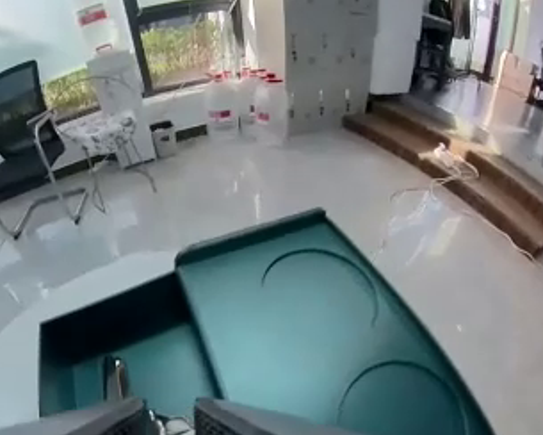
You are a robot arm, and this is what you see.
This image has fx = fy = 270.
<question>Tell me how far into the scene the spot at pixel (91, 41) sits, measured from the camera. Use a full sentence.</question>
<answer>The spot at pixel (91, 41) is at a depth of 1376 millimetres.</answer>
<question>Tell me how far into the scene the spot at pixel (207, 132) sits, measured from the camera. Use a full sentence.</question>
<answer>The spot at pixel (207, 132) is at a depth of 2388 millimetres.</answer>
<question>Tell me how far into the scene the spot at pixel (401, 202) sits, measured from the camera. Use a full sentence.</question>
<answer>The spot at pixel (401, 202) is at a depth of 1679 millimetres.</answer>
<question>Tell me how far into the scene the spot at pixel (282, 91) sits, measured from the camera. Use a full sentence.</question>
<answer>The spot at pixel (282, 91) is at a depth of 1976 millimetres.</answer>
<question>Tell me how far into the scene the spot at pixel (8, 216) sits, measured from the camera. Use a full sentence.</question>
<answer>The spot at pixel (8, 216) is at a depth of 1431 millimetres.</answer>
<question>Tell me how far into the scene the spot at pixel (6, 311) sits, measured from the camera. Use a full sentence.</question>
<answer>The spot at pixel (6, 311) is at a depth of 834 millimetres.</answer>
